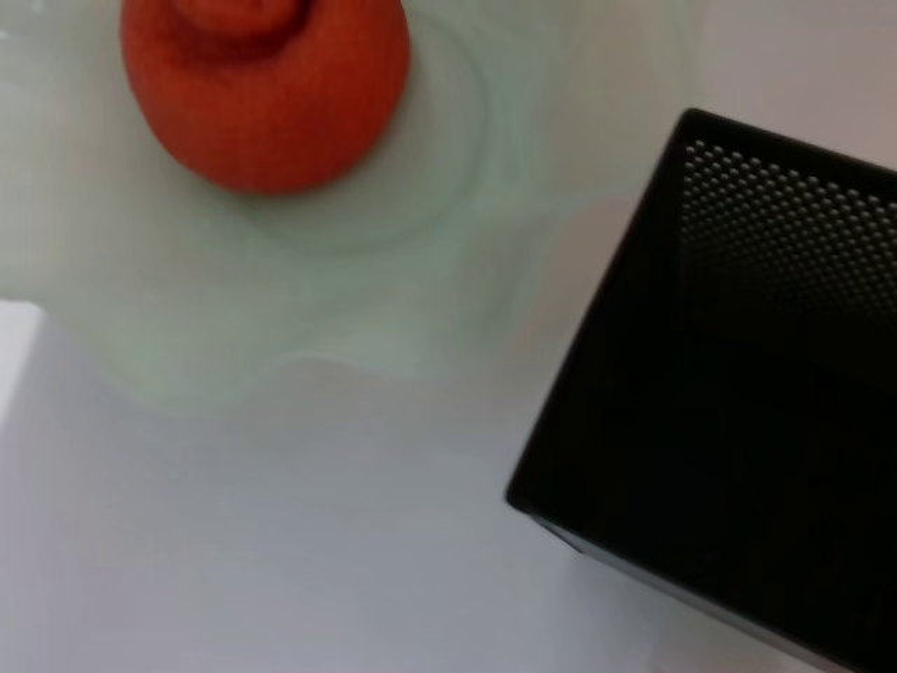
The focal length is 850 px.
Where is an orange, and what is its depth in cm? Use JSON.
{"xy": [269, 97], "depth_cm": 24.1}
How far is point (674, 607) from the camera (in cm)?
21.8
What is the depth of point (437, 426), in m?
0.246
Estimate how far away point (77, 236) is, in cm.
28.4
